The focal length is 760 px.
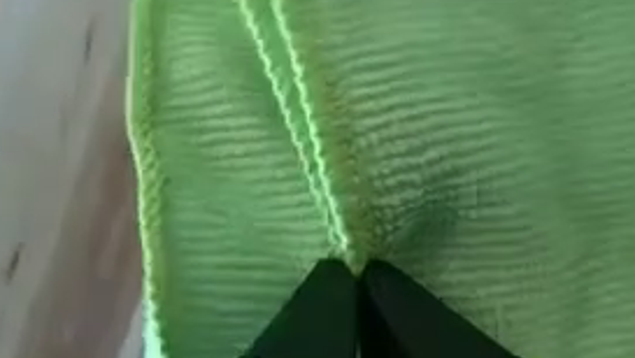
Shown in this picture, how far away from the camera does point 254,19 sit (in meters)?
0.116

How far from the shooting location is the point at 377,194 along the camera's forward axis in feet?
0.385

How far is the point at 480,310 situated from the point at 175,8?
0.067 meters

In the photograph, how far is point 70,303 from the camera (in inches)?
5.34

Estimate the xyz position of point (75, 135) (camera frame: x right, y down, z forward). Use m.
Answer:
(-0.042, -0.008, 0.131)

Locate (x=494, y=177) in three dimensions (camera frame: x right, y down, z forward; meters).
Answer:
(0.027, 0.000, 0.118)

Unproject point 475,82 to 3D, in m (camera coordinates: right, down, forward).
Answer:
(0.024, -0.015, 0.116)

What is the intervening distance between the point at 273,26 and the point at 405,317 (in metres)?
0.052

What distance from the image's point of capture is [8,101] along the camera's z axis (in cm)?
13.0

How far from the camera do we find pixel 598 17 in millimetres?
117

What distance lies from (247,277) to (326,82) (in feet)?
0.108

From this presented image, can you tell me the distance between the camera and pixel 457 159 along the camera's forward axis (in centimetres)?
11.7

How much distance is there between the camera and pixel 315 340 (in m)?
0.079

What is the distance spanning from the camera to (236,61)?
4.59 inches

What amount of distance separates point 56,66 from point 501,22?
0.075 m

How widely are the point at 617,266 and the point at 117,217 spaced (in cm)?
8.4

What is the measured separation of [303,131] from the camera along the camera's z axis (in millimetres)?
116
